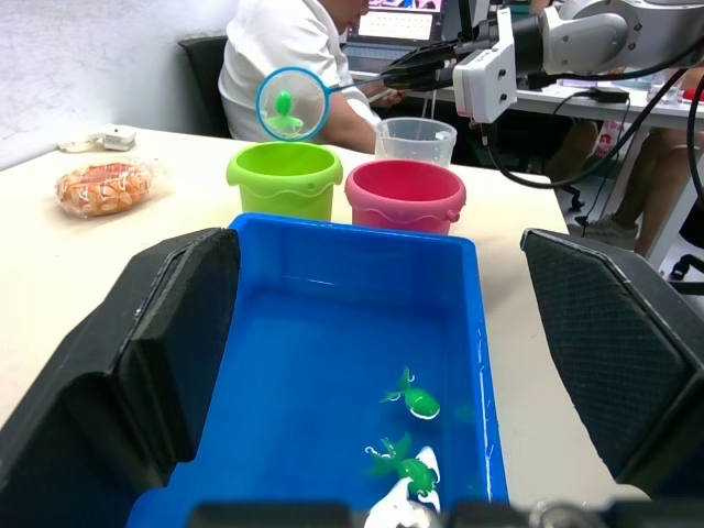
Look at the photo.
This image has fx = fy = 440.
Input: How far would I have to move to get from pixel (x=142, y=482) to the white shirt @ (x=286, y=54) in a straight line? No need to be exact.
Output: 35 in.
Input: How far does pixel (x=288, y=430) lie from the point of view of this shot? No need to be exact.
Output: 10 in.
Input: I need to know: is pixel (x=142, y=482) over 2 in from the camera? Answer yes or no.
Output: Yes.
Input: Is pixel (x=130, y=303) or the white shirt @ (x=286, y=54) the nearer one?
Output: Pixel (x=130, y=303).
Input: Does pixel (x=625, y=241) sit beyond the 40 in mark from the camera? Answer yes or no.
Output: Yes.
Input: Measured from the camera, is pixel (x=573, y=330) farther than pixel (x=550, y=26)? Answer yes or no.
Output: No.
